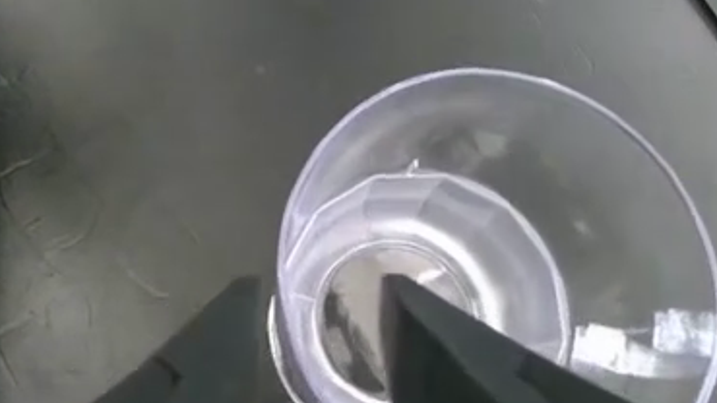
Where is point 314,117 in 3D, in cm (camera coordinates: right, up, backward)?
(-1.4, 2.6, -19.6)

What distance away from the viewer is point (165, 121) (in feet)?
0.61

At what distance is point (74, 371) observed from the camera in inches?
6.27

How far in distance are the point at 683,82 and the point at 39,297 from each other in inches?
8.55

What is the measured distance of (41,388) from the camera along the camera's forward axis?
15.6 cm

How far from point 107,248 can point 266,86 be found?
0.230 ft

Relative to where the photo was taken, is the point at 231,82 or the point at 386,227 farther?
the point at 231,82

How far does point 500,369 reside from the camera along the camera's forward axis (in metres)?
0.07

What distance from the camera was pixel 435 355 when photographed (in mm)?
81

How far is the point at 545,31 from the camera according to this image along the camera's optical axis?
0.22 metres

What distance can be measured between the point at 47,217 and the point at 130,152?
0.03 meters

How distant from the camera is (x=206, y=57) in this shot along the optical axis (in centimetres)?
19.5

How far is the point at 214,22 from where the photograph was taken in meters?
0.20

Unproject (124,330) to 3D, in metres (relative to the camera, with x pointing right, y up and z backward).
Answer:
(-0.064, -0.035, -0.165)

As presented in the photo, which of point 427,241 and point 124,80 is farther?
point 124,80

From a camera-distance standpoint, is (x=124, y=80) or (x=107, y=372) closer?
(x=107, y=372)

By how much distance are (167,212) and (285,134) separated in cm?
4.3
